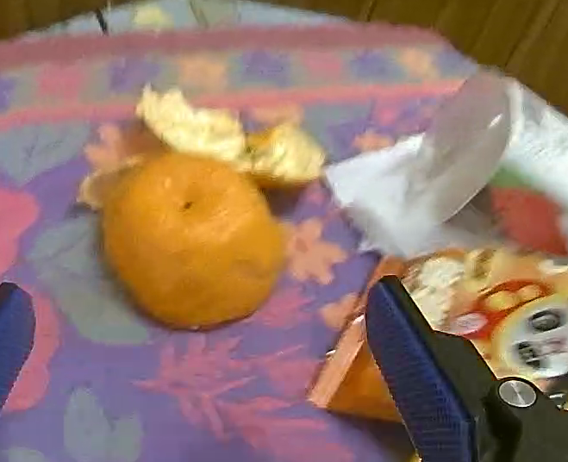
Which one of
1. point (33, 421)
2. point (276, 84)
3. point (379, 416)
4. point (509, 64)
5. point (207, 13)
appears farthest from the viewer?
point (509, 64)

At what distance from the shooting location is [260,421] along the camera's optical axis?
7.00 inches

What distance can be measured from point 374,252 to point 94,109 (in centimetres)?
14.7

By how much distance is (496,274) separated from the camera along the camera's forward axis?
19.6cm

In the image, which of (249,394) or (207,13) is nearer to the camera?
(249,394)

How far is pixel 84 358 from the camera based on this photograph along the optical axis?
171 millimetres

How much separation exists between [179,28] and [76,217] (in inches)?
5.95

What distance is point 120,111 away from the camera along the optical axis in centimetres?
24.3

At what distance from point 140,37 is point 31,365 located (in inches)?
7.81

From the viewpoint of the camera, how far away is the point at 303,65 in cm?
30.3

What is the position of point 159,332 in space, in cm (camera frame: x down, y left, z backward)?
(3.7, 4.4, -18.6)

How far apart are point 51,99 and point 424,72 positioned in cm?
23.6

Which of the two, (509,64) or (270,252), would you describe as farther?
(509,64)

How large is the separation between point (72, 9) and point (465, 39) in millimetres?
575

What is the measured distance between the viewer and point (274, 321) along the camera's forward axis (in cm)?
20.2

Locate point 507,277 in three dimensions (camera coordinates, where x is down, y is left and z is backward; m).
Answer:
(0.020, -0.087, -0.194)

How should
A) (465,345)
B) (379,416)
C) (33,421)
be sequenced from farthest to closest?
1. (379,416)
2. (33,421)
3. (465,345)

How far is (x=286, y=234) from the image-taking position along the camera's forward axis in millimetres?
228

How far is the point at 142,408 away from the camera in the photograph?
168 millimetres

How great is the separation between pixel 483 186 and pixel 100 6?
26.9 cm

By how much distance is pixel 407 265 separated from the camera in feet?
0.695

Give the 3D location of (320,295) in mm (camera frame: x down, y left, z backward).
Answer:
(26, -15, -215)

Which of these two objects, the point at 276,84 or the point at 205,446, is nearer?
the point at 205,446
